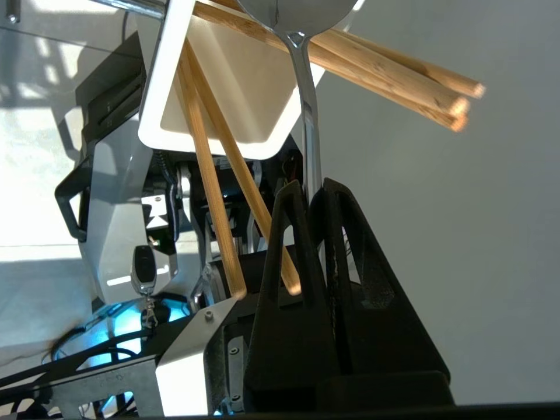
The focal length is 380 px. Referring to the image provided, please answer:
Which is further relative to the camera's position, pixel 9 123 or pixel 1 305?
pixel 1 305

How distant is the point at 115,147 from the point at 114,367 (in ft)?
1.105

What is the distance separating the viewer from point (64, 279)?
46.74 inches

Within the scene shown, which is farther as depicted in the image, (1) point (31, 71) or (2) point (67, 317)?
(2) point (67, 317)

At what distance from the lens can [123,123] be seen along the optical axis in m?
0.560

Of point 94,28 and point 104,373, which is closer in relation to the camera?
point 104,373

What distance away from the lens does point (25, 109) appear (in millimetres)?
757

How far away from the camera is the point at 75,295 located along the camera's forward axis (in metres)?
1.269

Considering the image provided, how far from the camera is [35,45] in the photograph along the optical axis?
2.225 feet

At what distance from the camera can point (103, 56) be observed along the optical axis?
2.387ft

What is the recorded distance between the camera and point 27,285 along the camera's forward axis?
1.156m

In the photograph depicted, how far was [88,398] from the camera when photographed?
0.389m

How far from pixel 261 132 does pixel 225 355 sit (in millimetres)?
324

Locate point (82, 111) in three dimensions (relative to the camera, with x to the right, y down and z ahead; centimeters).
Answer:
(-40.8, -20.3, 78.7)

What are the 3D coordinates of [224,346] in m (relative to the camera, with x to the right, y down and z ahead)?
(-0.065, 0.160, 0.442)

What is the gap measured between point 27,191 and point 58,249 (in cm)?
24.0

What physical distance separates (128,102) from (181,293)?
3.276 ft
